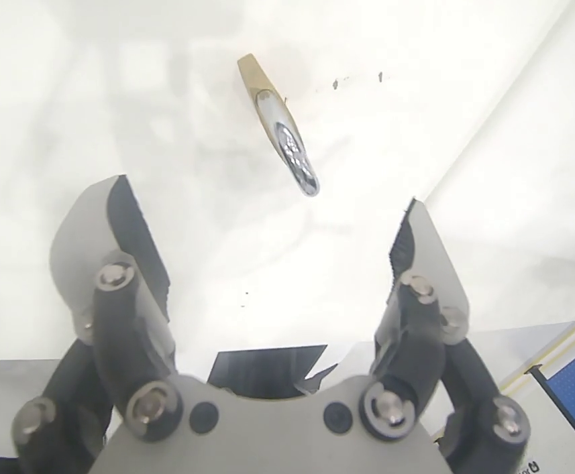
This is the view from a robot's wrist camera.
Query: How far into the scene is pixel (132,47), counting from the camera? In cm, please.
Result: That's 11.8 centimetres.
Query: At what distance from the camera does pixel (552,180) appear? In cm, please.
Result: 24.3 centimetres, roughly.
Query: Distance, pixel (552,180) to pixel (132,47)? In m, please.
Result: Close to 0.298 metres.
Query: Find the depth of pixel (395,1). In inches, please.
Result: Estimated at 5.1 inches.
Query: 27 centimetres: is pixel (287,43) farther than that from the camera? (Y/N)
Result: N.
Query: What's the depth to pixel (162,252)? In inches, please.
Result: The depth is 7.9 inches.
